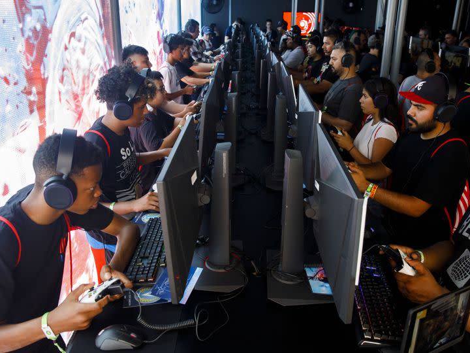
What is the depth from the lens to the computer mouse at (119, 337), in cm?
128.0
